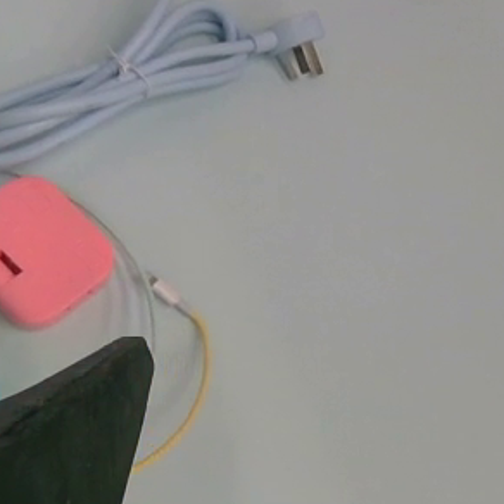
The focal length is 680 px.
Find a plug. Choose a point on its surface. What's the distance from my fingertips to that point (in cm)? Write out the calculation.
Where the fingertips would meet: pixel (343, 345), depth ≈ 14.9 cm
Plug: pixel (299, 33), depth ≈ 39.5 cm
Forward = object depth - fingertip depth = 39.5 - 14.9 = 24.6 cm
Right of the fingertips ≈ -2.9 cm
Down from the fingertips ≈ -15.3 cm
Straight-line distance = √(forward² + right² + down²) = √(24.6² + (-2.9)² + (-15.3)²) = 29.1 cm
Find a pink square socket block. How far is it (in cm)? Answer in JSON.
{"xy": [26, 249], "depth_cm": 30.6}
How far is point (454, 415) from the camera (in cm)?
37.5
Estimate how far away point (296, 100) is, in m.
0.411
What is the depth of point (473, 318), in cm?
40.3
